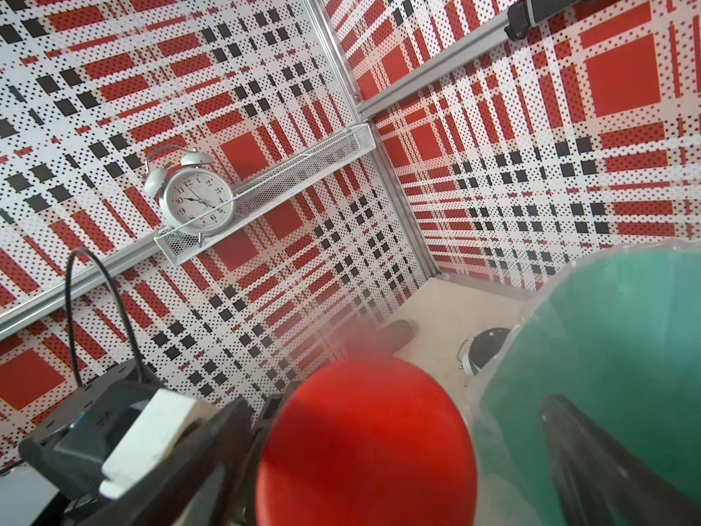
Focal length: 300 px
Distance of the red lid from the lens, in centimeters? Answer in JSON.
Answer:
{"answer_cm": 8.9}
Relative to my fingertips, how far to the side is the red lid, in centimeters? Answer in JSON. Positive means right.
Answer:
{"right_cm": -0.8}
